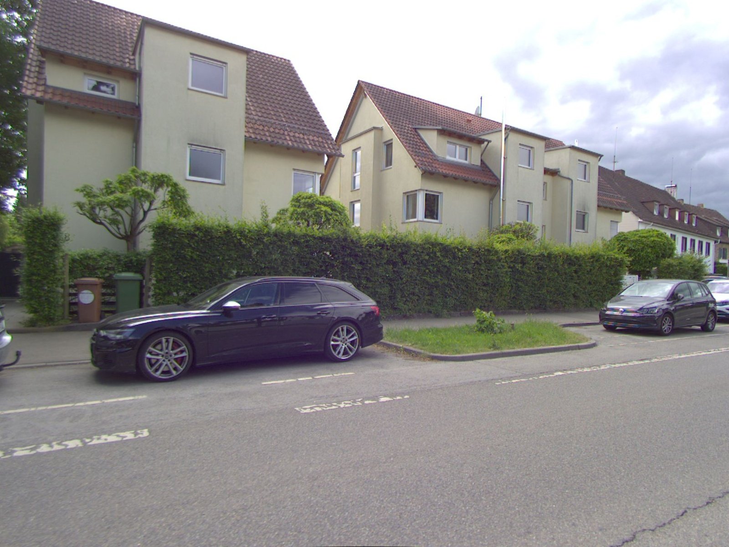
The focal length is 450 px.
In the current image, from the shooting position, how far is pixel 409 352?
8.48 m

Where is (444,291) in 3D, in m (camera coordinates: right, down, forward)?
(2.69, 0.59, 15.08)

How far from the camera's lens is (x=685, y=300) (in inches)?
523

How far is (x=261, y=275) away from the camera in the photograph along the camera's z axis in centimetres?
1167

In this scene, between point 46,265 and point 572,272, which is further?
point 572,272

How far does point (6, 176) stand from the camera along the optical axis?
65.4 feet

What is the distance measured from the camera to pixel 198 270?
429 inches

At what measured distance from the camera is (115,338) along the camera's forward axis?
6046 mm

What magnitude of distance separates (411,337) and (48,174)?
11.7 meters

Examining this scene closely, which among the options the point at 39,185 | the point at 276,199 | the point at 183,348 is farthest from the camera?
the point at 276,199

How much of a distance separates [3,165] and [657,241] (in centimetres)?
3264

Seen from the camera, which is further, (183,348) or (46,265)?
(46,265)

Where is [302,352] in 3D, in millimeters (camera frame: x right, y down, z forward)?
(-1146, 1403, 8277)

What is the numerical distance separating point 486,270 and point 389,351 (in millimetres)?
8613

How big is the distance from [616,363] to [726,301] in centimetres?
1299

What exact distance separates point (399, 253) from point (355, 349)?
635 centimetres

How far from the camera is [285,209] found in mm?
13943

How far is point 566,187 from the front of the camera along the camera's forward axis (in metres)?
25.0

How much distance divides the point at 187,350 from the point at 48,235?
16.4ft

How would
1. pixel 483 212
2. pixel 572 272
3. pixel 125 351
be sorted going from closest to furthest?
pixel 125 351, pixel 572 272, pixel 483 212

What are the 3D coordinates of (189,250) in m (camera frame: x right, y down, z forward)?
(-4.14, -0.52, 10.64)

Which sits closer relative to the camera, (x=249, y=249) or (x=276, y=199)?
(x=249, y=249)

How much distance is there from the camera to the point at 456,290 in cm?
1532
